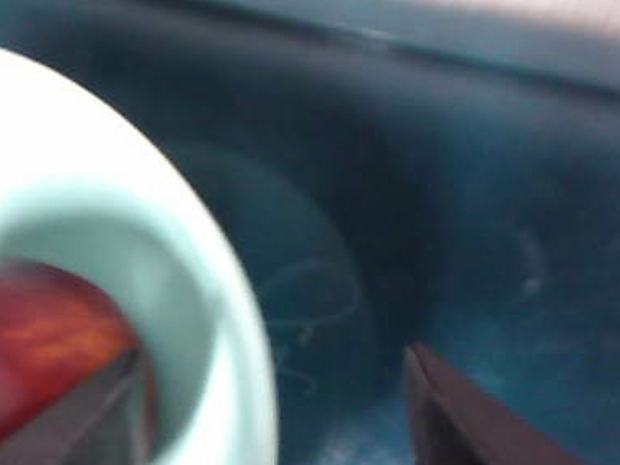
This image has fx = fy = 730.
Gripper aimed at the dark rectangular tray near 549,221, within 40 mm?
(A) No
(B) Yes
A
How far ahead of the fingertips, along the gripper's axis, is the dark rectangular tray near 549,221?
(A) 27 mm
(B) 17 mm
A
